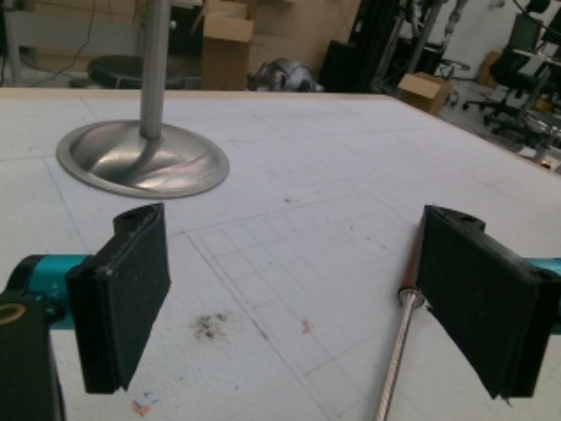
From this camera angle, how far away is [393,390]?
19.6cm

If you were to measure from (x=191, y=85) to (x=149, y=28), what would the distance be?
98.69 inches

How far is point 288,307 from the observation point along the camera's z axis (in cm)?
22.9

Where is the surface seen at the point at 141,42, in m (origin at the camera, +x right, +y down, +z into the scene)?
(-0.710, -0.851, 1.882)

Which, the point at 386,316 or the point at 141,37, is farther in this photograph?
the point at 141,37

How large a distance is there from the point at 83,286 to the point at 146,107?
0.922 ft

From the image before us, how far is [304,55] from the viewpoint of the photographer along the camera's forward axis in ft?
10.489

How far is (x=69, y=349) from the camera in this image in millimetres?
171

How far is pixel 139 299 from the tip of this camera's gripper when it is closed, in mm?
49

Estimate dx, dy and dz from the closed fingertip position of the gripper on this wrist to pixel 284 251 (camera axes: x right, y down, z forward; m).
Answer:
(0.000, 0.022, 0.159)

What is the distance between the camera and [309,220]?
31.8 centimetres

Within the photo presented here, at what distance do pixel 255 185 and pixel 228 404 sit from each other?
0.206 meters

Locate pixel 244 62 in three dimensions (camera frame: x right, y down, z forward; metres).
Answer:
(-0.222, -0.901, 2.298)

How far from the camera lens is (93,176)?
0.932 ft

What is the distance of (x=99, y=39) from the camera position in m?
1.754

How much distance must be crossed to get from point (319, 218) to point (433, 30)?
3.972 metres

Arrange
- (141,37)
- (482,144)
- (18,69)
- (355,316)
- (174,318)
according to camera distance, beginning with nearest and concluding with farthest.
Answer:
(174,318) → (355,316) → (482,144) → (18,69) → (141,37)

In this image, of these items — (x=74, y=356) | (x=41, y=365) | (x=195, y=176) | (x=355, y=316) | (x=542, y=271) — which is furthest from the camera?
(x=195, y=176)

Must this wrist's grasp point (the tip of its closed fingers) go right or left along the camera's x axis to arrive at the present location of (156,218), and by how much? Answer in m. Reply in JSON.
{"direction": "left", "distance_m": 0.032}

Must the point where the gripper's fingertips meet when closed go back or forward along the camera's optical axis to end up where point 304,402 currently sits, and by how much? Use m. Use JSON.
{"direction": "forward", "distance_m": 0.067}

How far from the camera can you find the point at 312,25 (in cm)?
308.1

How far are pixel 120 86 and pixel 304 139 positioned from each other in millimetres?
886

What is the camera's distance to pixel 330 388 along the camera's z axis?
191 mm

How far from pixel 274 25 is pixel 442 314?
312.5cm

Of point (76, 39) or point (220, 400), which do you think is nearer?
point (220, 400)

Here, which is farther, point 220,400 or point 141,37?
point 141,37

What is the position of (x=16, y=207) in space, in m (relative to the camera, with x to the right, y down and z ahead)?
(-0.174, -0.002, 0.238)
